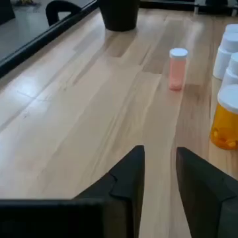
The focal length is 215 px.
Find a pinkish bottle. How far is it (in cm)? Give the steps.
Location: (178, 66)
Endpoints: (177, 90), (178, 48)
Span in pixels = sqrt((178 - 177)^2 + (90 - 48)^2) = 42 px
Real span ≈ 6.5 cm
Depth = focal length * real span / span in pixels = 215 * 6.5 / 42 = 33.3 cm
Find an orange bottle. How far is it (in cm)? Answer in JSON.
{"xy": [236, 119], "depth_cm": 21.8}
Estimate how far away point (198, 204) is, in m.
0.072
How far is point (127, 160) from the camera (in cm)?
8.8
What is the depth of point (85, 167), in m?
0.240
